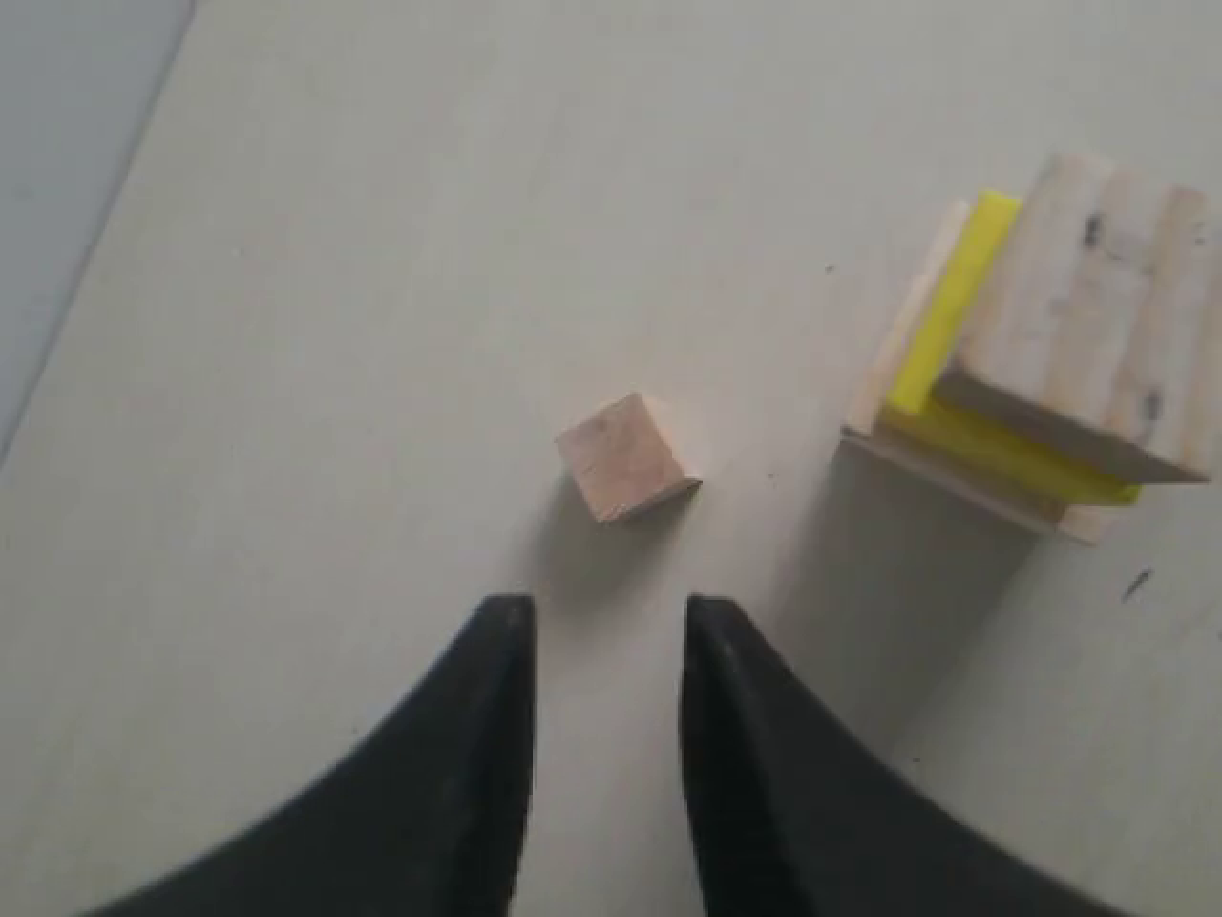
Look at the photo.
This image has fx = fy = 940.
**Getting the plywood cube at (1089, 348) to the smallest pale cube at (625, 469) means moving it which way on screen, right or left?**
left

**With the gripper camera view in mind, would the smallest pale cube at (625, 469) be wider than 3 inches? (Y/N)**
N

**Is the plywood cube at (1089, 348) positioned nearer to the camera than the smallest pale cube at (625, 469), or farther away from it? Answer with closer or farther.**
closer

